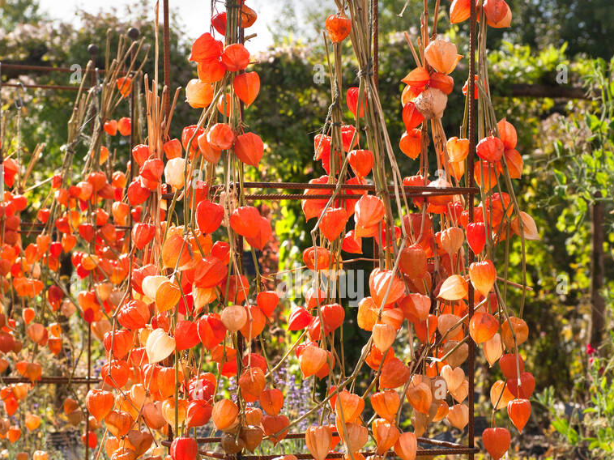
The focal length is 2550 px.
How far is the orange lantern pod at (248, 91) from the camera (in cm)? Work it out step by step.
Endpoints: (247, 72), (247, 106)
Physical size ≈ 4.7 cm
Size in the image = 106 − 72 = 34 px
Depth = focal length × physical size / size in the image = 2550 × 4.7 / 34 = 352.5 cm
